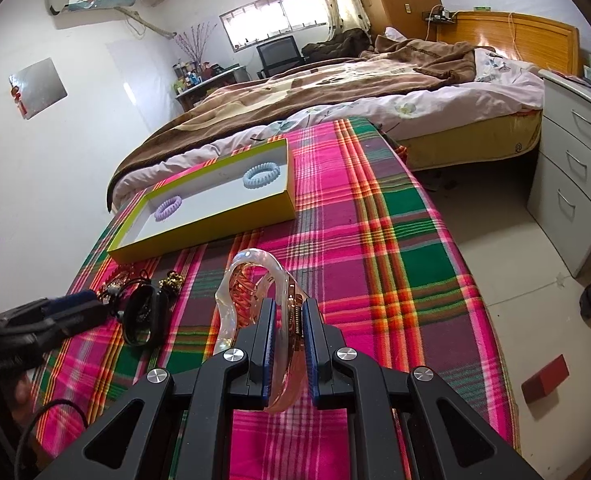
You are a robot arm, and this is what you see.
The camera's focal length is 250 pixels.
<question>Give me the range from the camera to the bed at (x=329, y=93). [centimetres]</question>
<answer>82.6 cm</answer>
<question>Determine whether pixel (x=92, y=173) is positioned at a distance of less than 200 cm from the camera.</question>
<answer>yep</answer>
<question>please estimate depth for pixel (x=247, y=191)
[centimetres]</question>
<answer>32.6 cm</answer>
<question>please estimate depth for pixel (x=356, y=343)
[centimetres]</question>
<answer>14.7 cm</answer>
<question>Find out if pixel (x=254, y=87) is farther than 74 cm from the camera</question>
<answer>yep</answer>
